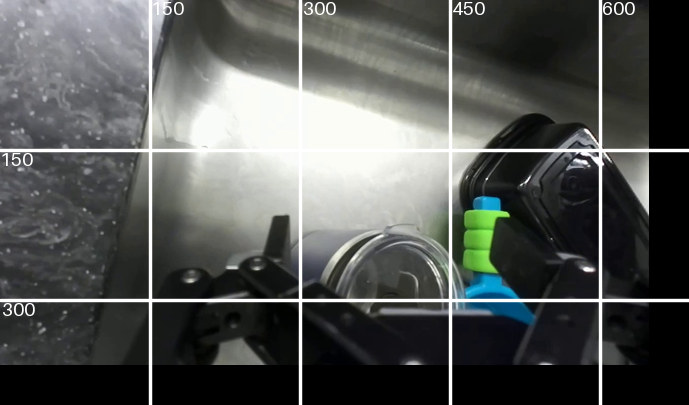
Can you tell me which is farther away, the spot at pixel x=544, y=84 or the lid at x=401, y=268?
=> My answer is the spot at pixel x=544, y=84.
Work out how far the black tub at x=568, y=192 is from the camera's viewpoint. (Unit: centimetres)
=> I'd estimate 32.4cm.
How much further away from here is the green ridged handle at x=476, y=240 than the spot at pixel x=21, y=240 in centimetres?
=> The green ridged handle at x=476, y=240 sits 18.6cm further back.
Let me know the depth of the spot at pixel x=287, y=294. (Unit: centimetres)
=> Somewhere near 9.3cm.
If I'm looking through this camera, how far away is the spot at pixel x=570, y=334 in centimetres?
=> Estimated at 7.9cm.
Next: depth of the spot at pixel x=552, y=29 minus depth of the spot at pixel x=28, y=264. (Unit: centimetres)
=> 17.5cm.
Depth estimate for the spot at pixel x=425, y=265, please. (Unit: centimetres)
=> I'd say 21.0cm.
